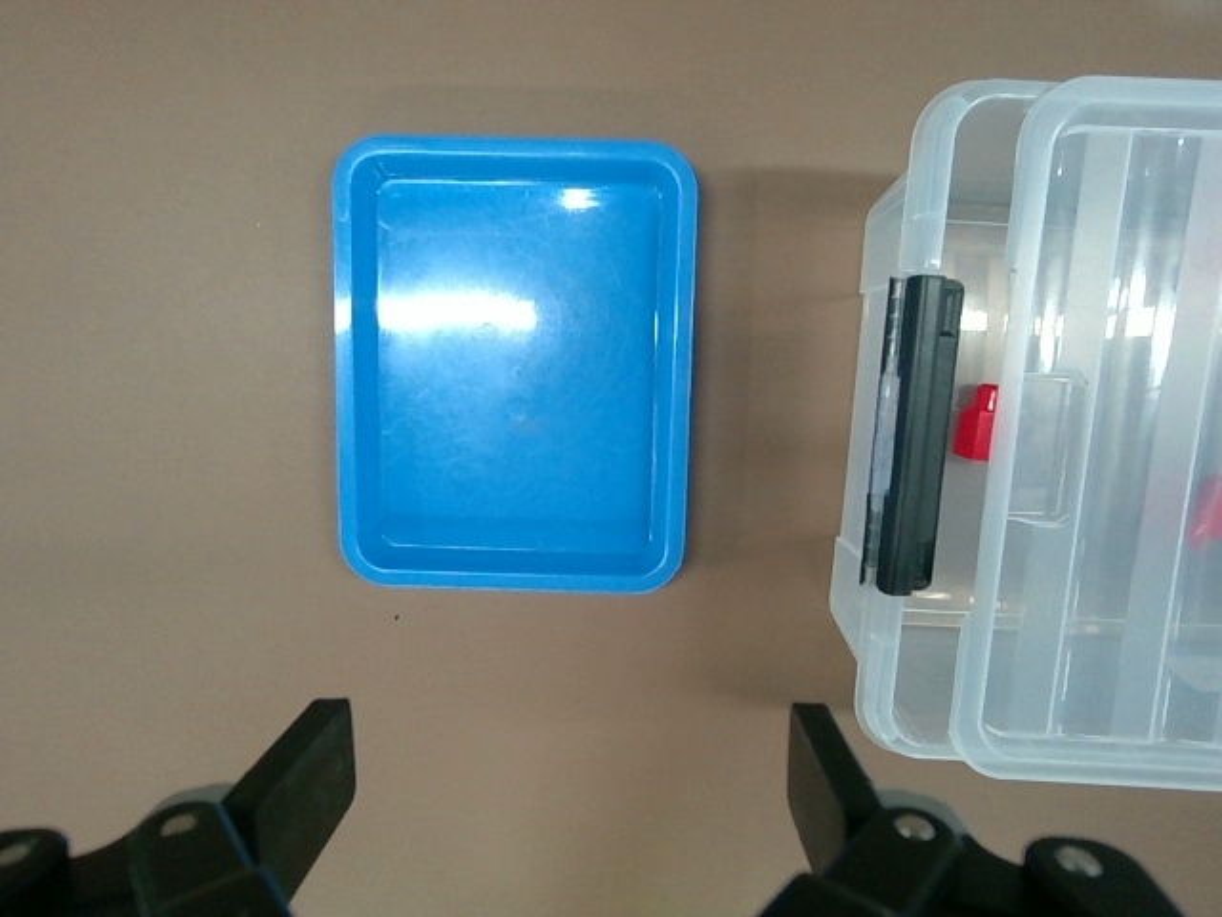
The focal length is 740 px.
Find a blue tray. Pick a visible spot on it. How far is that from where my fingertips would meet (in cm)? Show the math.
Where the fingertips would meet: at (570, 746), depth ≈ 16.4 cm
Blue tray: at (516, 272), depth ≈ 56.5 cm
Forward = object depth − fingertip depth = 56.5 − 16.4 = 40.1 cm
Right of the fingertips ≈ -6.6 cm
Down from the fingertips ≈ -21.1 cm
Distance = √(forward² + right² + down²) = √(40.1² + (-6.6)² + (-21.1)²) = 45.8 cm
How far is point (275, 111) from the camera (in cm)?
54.9
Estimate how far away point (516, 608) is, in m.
0.603
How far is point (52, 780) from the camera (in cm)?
62.6
